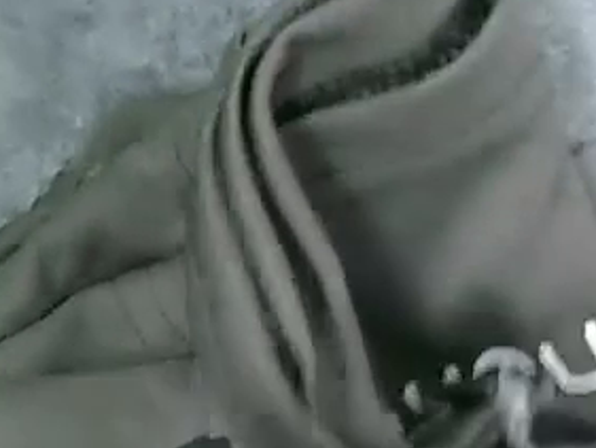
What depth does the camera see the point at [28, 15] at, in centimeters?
16.8 centimeters

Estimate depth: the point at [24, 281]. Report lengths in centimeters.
15.8 centimeters

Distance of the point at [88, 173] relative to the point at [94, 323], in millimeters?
26 millimeters

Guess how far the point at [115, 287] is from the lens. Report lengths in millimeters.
159 millimeters

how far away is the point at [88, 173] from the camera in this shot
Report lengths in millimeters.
165 millimeters

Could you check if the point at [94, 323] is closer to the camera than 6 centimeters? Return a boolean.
false

